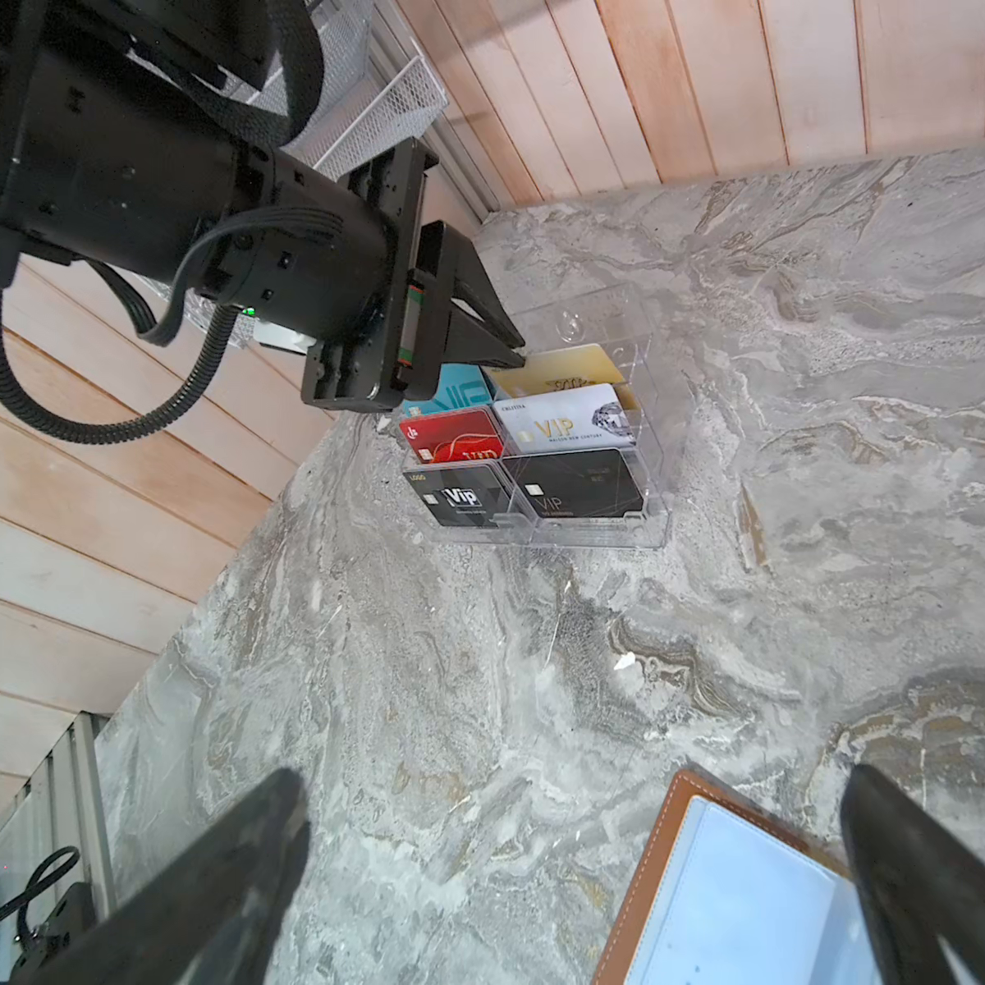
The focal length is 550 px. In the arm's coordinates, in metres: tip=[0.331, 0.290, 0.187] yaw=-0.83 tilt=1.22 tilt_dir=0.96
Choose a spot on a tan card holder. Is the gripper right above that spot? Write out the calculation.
Tan card holder: pixel (673, 878)
Spot straight below the gripper: (787, 890)
Gap right in the picture ≈ -0.045 m
Gap up in the picture ≈ 0.006 m
Picture right, in the arm's axes = (cos(yaw), sin(yaw)) = (cos(-0.83), sin(-0.83)) = (0.675, -0.738)
Picture up, in the arm's axes = (-sin(yaw), cos(yaw)) = (0.738, 0.675)
Move = gap right × picture right + gap up × picture up = -0.045 × (0.675, -0.738) + 0.006 × (0.738, 0.675) = (-0.026, 0.037) m
Goal = tip + move = (0.331, 0.290) + (-0.026, 0.037) = (0.305, 0.327) m
Distance to move = √((-0.026)² + 0.037²) = 0.045 m
Lined up (within 0.02 m)? 0.045 ≥ 0.02, so no
